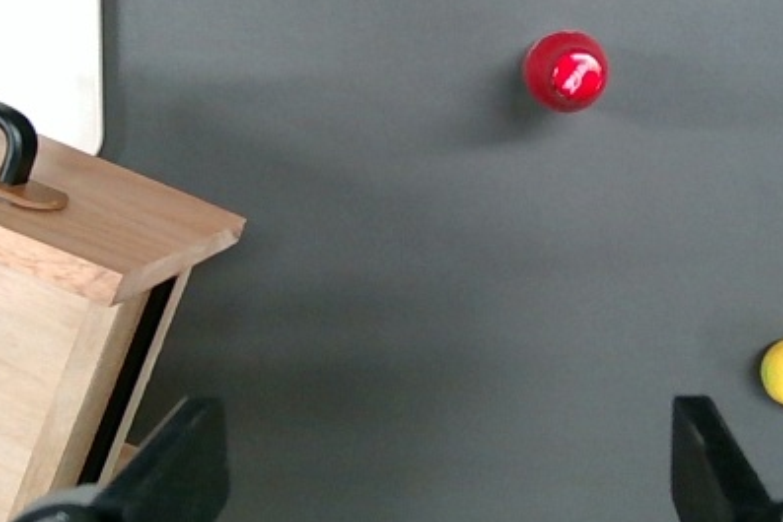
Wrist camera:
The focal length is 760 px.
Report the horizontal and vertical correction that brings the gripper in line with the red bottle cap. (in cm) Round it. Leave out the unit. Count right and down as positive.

[5, -7]

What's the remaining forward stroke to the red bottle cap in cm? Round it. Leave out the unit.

27

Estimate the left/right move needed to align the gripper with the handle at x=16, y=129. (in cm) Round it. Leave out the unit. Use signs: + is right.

-20

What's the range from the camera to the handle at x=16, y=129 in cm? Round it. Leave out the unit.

33

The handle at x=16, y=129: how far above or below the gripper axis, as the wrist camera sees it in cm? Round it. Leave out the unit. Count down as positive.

-4

